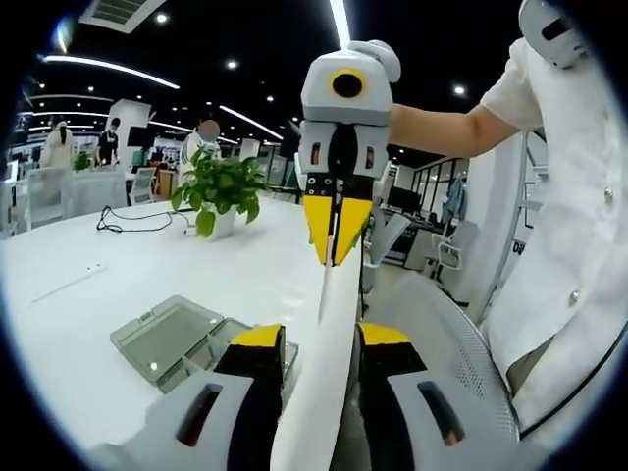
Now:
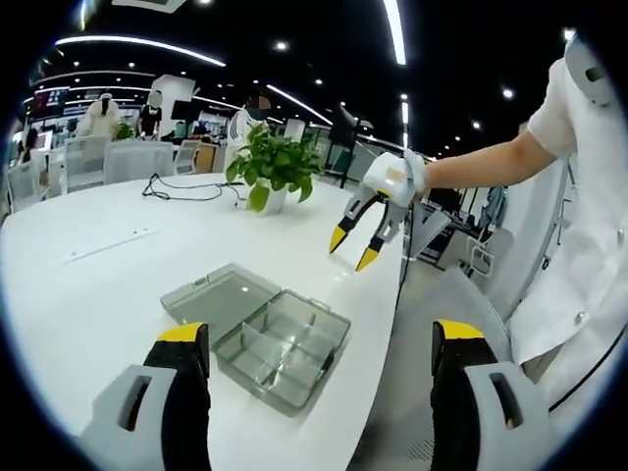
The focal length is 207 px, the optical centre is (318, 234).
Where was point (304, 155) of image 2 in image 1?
[248, 175]
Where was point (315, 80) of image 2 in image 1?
[267, 98]
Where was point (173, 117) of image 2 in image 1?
[129, 144]
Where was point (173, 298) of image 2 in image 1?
[121, 335]
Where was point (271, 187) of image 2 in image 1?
[216, 211]
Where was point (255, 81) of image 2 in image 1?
[208, 103]
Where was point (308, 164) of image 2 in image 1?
[252, 183]
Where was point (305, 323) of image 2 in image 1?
hidden
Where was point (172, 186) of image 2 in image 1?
[124, 218]
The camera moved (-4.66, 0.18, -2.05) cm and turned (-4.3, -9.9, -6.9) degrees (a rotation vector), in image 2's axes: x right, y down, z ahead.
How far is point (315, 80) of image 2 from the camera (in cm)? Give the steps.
In image 1: (267, 98)
Lens distortion: too large to triangulate
Depth by eye ≈ 370.1 cm
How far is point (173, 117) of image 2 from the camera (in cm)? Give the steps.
In image 1: (129, 144)
Lens distortion: too large to triangulate
Depth by eye ≈ 236.9 cm
